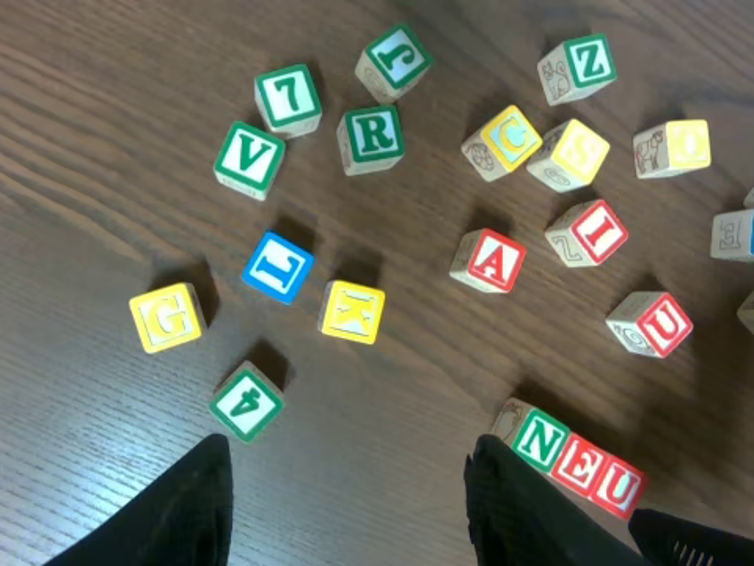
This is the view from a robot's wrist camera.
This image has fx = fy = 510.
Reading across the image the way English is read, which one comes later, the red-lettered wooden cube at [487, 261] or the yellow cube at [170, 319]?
The red-lettered wooden cube.
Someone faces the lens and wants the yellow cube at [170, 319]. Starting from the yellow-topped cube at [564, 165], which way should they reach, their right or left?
Right.
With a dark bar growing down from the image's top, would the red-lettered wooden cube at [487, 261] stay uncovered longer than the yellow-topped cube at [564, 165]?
Yes.
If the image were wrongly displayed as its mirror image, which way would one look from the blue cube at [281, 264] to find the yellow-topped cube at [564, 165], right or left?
Left.
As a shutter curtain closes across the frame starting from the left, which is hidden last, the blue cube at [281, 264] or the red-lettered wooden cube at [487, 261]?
The red-lettered wooden cube.
